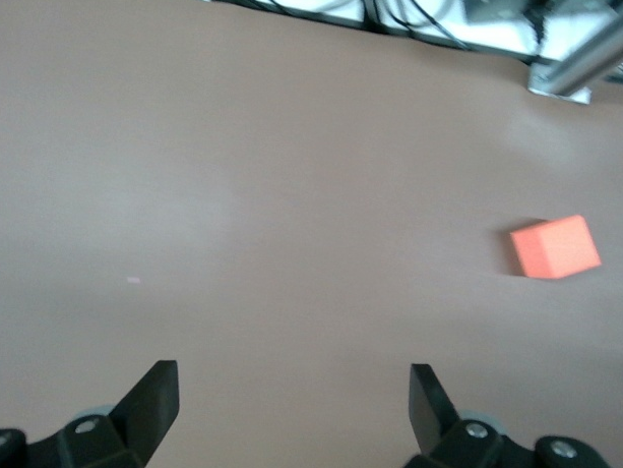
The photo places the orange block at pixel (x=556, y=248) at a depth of 46.5 cm.
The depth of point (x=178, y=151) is 53.2 cm.
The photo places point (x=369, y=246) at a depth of 52.4 cm.
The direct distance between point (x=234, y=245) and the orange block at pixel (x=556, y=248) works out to 40.1 cm.
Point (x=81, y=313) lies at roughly 51.7 cm from the camera.
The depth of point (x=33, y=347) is 51.4 cm.
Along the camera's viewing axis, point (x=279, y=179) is 53.0 cm out.
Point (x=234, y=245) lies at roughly 52.4 cm from the camera.
